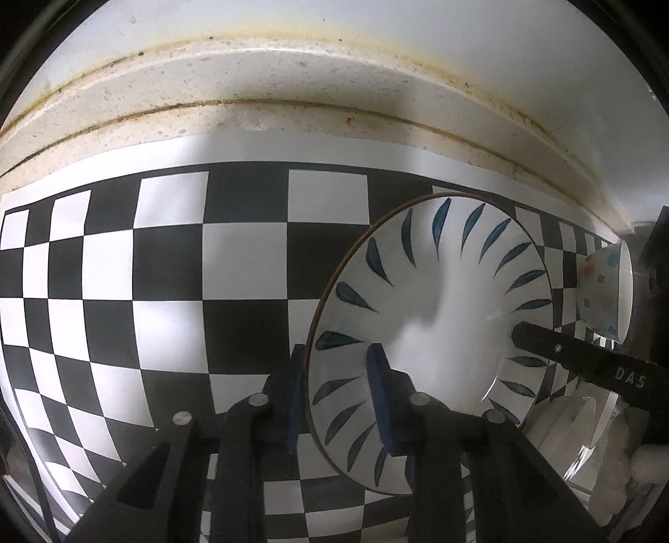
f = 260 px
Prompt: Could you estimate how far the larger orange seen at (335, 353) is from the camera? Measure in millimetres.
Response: There isn't a larger orange in this view.

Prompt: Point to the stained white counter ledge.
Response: (293, 84)

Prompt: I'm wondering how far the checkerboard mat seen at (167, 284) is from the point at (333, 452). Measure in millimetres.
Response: The distance is about 120 mm.

